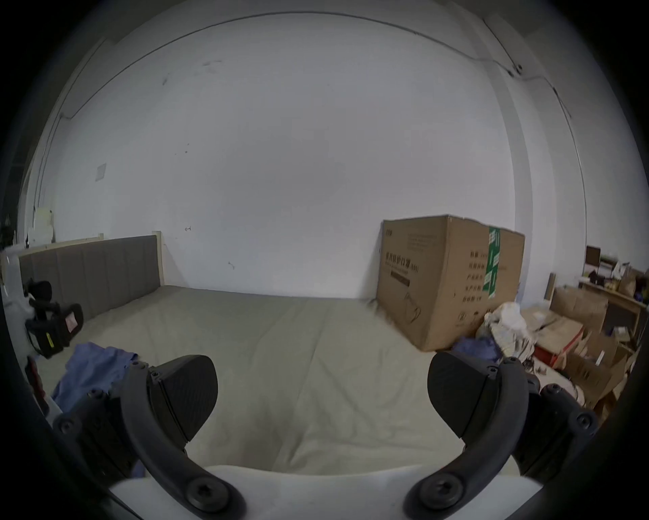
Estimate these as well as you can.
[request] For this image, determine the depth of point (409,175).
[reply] Point (409,175) sits about 109.7cm away.
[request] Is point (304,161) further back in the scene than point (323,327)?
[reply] Yes.
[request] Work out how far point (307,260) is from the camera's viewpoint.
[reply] 114.4cm or so.
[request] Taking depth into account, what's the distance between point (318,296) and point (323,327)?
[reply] Roughly 41.5cm.
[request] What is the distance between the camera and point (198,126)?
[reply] Approximately 94.0cm.
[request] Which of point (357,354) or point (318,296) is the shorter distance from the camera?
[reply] Pretty sure it's point (357,354).
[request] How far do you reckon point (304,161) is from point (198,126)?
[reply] About 84.9cm, straight-line.
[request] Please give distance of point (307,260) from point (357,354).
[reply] ~67.0cm
